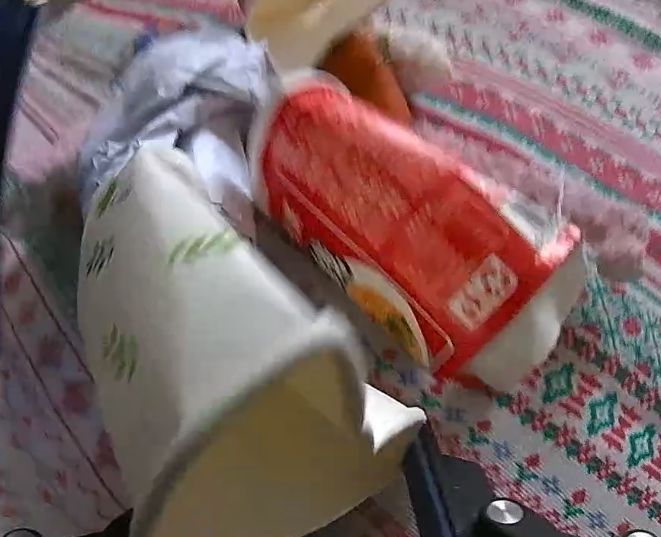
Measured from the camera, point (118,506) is 14.3 centimeters away.
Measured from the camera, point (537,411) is 13.7 centimeters away.
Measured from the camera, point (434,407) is 14.5 centimeters away.
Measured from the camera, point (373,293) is 12.7 centimeters away.
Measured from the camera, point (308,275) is 17.3 centimeters away.
